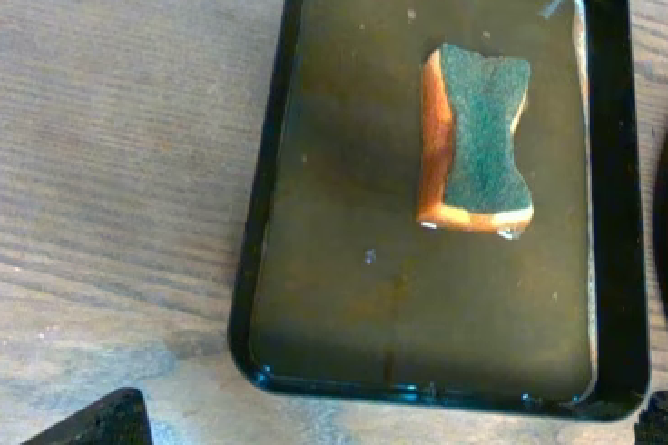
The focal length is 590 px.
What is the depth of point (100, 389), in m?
0.251
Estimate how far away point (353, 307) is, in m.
0.281
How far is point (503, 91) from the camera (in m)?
0.300
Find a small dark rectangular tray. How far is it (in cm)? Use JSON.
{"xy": [273, 213], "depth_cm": 28.5}
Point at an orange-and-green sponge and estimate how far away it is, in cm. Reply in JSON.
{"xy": [478, 140], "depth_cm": 28.8}
